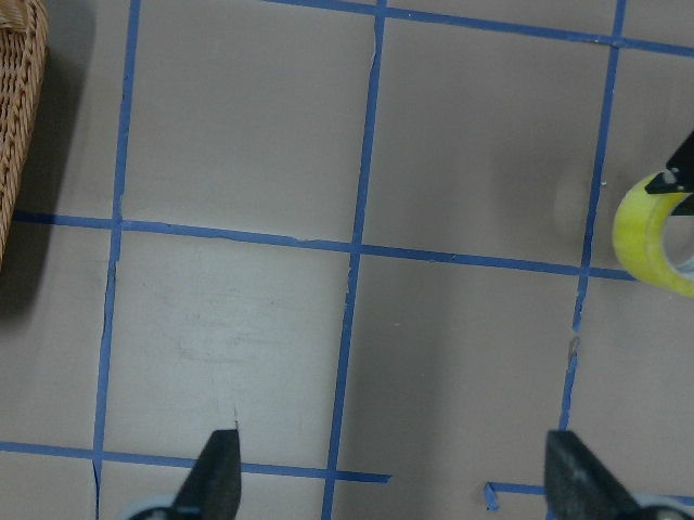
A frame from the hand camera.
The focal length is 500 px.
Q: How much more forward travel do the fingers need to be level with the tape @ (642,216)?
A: Approx. 26.6 cm.
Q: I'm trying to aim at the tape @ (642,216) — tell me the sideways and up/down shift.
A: Right by 22.7 cm, up by 6.6 cm.
